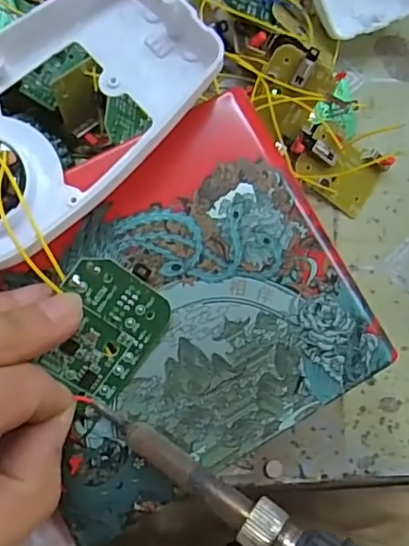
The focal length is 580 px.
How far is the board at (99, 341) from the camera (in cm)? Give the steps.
Opposite edges: (136, 276), (58, 380)
Actual size ≈ 3.9 cm
Apparent size = sqrt((136 - 58)^2 + (380 - 276)^2) = 130 px
Depth = focal length * actual size / apparent size = 580 * 3.9 / 130 = 17.4 cm
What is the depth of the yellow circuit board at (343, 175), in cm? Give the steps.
Opposite edges: (297, 134), (374, 188)
Actual size ≈ 4.7 cm
Apparent size = sqrt((374 - 297)^2 + (188 - 134)^2) = 94 px
Depth = focal length * actual size / apparent size = 580 * 4.7 / 94 = 29.0 cm
